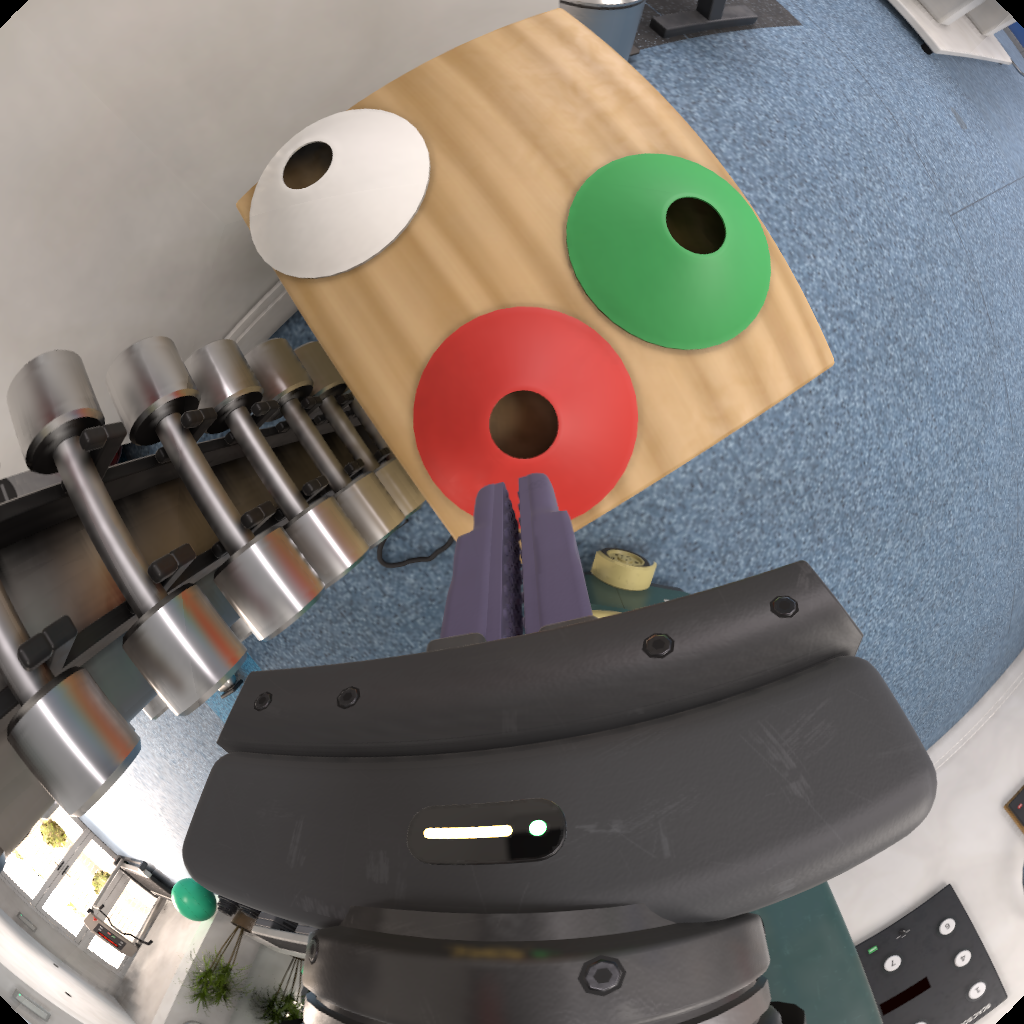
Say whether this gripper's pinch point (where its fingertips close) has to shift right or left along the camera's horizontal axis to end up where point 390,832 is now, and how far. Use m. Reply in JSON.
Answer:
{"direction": "left", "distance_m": 0.017}

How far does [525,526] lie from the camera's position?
0.390ft

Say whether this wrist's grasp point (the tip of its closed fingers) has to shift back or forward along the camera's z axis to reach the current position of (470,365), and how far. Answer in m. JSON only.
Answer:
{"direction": "forward", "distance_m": 0.147}

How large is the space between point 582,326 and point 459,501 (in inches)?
6.87

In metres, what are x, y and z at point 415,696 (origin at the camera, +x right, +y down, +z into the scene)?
(-0.015, 0.029, 0.061)

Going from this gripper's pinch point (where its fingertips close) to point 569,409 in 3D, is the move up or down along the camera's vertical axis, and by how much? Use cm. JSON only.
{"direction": "up", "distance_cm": 6.8}

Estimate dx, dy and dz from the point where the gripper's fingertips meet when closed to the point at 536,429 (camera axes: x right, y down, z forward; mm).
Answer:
(18, -63, 186)

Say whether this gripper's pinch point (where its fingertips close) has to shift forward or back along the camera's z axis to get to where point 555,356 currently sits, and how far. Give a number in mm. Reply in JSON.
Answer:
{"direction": "forward", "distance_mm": 139}

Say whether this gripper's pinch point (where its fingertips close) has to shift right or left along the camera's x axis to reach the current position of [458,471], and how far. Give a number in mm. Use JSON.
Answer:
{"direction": "left", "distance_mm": 44}

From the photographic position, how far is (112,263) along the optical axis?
0.343 m

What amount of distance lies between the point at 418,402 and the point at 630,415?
0.171 metres

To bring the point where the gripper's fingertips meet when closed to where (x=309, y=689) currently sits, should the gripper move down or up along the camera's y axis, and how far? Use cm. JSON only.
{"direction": "down", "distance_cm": 3.6}

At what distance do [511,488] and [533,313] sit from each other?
0.139 metres

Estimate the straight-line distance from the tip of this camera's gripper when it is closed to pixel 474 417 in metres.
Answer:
0.156

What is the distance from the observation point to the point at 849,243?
0.755 meters

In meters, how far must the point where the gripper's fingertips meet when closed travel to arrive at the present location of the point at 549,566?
0.056

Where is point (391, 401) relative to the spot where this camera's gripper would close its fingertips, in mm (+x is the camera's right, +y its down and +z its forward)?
(-103, -89, 185)

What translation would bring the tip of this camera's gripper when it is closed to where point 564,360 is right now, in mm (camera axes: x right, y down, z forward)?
(36, -106, 140)

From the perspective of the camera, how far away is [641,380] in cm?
32.3

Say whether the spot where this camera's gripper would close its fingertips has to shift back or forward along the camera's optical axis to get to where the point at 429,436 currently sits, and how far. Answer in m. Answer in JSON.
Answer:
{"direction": "forward", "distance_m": 0.178}
